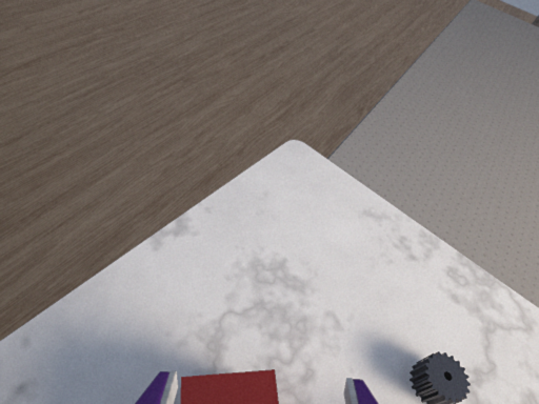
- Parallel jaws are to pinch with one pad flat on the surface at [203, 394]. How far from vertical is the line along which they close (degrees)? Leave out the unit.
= 0
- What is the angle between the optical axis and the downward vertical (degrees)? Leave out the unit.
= 40
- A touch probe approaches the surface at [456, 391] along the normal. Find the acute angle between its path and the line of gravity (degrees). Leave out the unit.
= 1
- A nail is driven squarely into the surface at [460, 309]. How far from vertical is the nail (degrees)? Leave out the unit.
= 0
